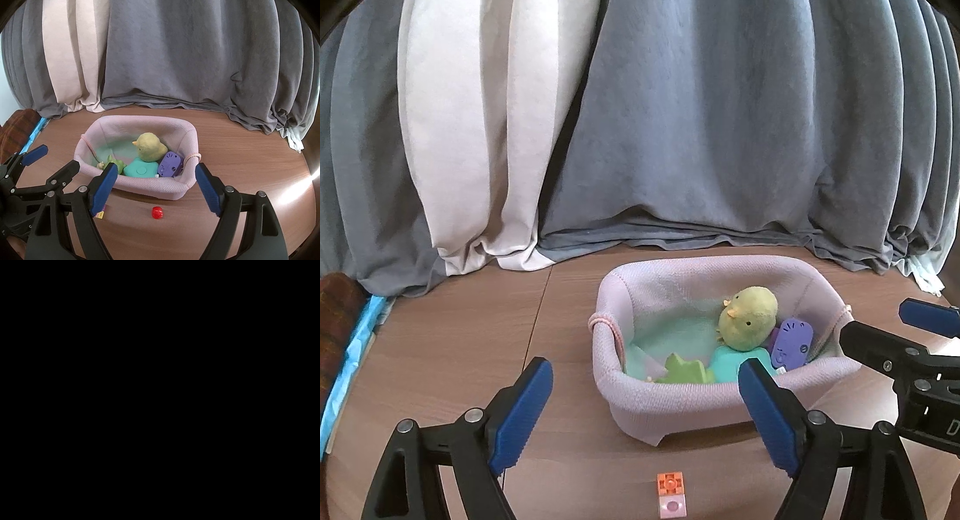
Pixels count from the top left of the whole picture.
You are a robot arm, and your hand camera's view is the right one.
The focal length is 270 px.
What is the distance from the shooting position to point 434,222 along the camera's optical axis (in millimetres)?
295

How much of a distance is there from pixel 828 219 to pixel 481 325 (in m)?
0.663

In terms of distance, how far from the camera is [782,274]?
262 millimetres

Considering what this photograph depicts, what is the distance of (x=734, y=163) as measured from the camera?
1.412ft

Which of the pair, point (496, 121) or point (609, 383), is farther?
point (496, 121)

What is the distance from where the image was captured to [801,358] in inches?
8.77

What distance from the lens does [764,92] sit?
1.086 feet

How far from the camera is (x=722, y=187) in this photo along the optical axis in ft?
1.516

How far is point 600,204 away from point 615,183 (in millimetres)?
47

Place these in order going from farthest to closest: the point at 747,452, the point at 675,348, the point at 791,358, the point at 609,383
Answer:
the point at 675,348 → the point at 791,358 → the point at 747,452 → the point at 609,383

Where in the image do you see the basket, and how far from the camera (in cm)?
[713, 402], 15.0 cm

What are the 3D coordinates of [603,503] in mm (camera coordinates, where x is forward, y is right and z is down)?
(162, -33, 211)

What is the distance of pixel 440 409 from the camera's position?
0.741 ft

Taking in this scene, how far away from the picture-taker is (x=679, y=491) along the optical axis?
146 millimetres

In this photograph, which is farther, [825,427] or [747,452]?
[747,452]

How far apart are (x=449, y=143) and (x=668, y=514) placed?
465mm

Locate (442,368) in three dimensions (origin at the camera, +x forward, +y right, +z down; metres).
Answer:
(0.277, -0.274, 0.142)

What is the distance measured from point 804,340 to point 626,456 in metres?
0.210
